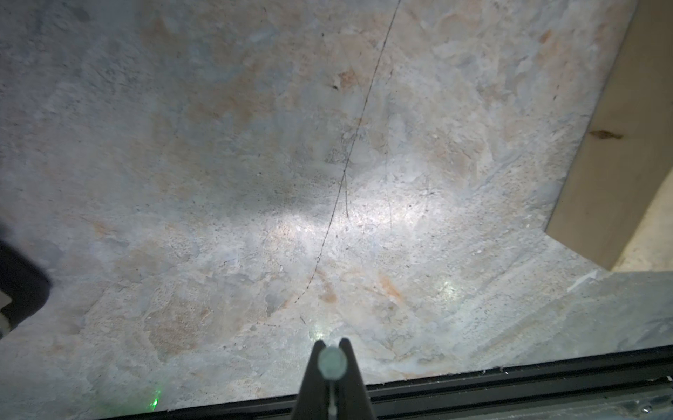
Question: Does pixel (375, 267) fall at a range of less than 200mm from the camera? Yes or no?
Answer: yes

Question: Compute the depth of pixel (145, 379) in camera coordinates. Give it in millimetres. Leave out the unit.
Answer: 186

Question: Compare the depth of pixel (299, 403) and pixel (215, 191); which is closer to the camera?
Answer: pixel (299, 403)

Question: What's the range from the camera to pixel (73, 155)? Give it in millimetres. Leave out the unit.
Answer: 120

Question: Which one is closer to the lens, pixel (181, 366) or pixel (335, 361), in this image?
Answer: pixel (335, 361)

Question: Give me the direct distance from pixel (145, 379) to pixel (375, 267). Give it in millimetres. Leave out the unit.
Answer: 201

